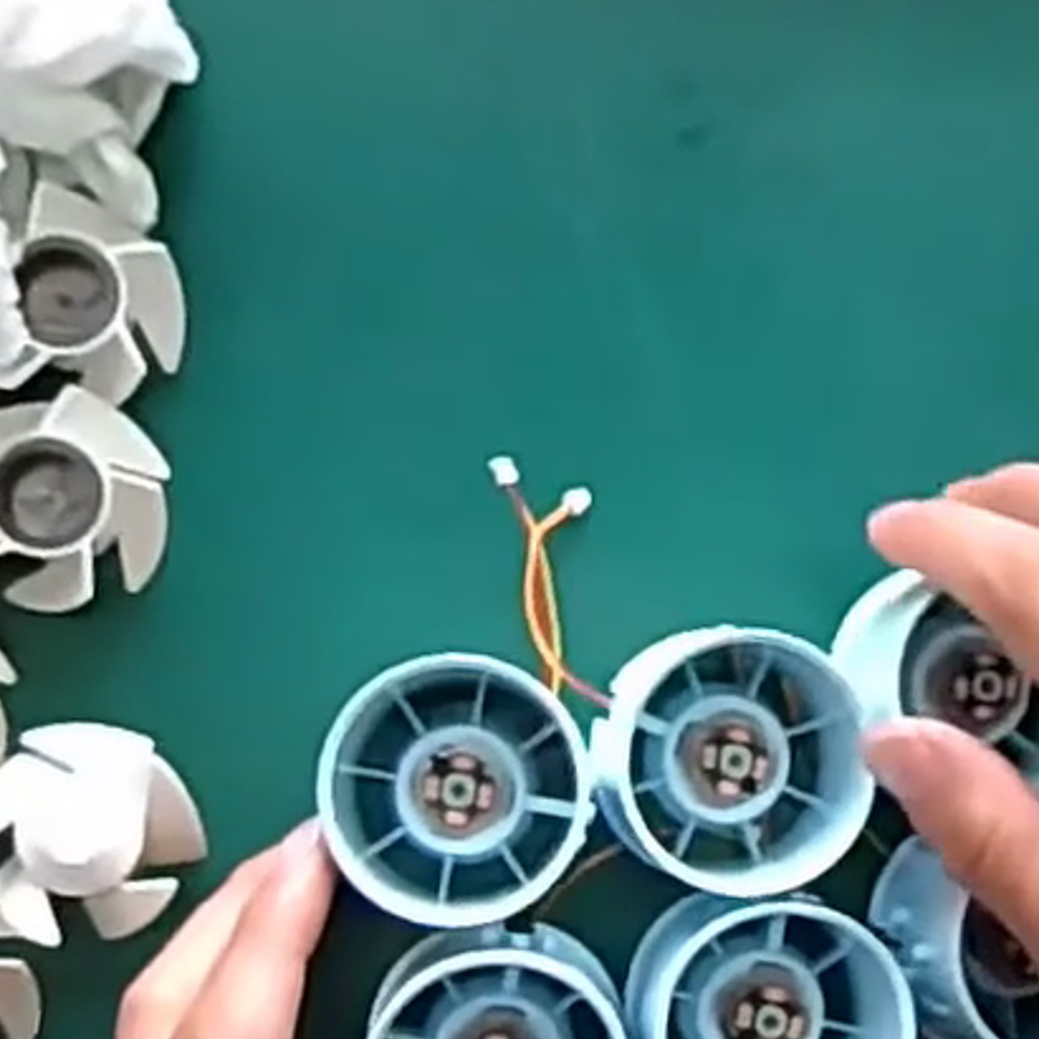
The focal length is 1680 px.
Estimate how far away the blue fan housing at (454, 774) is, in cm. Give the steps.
Edges: (314, 788), (593, 786)
True size: about 5.8 cm
Size in pixels = sqrt((593 - 314)^2 + (788 - 786)^2) = 279 px
Distance = focal length * true size / size in pixels = 1680 * 5.8 / 279 = 34.9 cm
